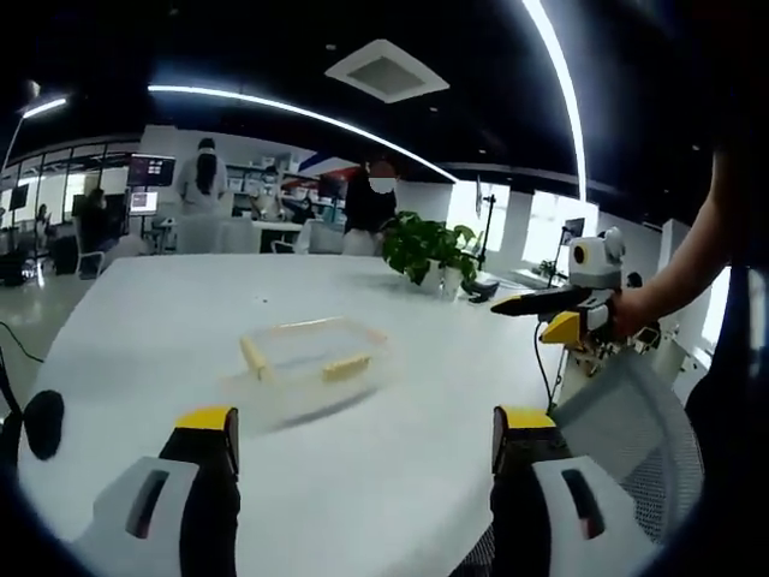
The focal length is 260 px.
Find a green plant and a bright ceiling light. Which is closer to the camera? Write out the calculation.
Green plant: at (415, 241), depth ≈ 86.8 cm
Bright ceiling light: at (300, 111), depth ≈ 361.0 cm
Comparison: 86.8 < 361.0
Answer: green plant
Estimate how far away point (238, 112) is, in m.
3.443
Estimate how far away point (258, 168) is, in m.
4.893
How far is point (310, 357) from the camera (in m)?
0.386
